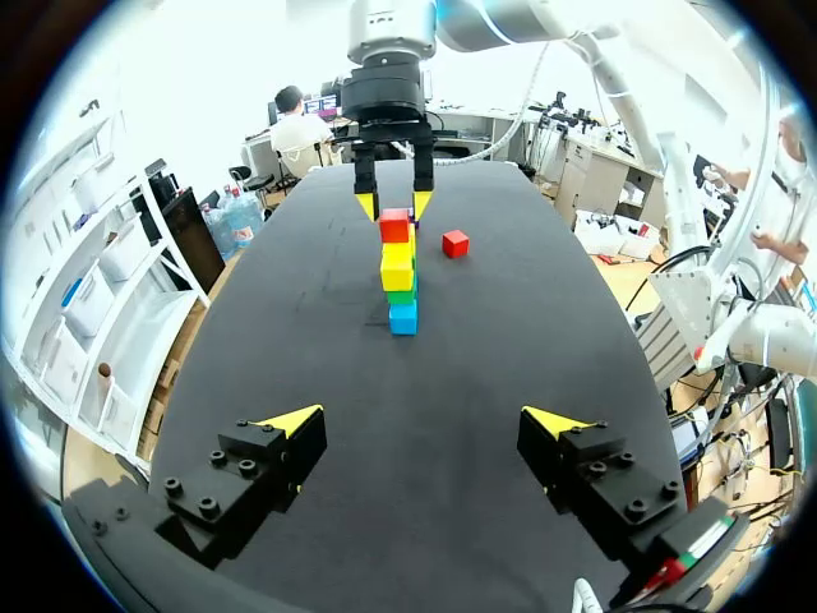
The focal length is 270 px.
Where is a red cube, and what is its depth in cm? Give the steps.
Pixel: (395, 227)
Opposite edges: (395, 208), (395, 242)
Apparent size = 242 - 208 = 34 px
Real size ≈ 3.8 cm
Depth = focal length × real size / apparent size = 270 × 3.8 / 34 = 30.2 cm
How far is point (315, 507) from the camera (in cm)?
19.3
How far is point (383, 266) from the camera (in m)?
0.275
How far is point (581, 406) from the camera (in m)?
0.256
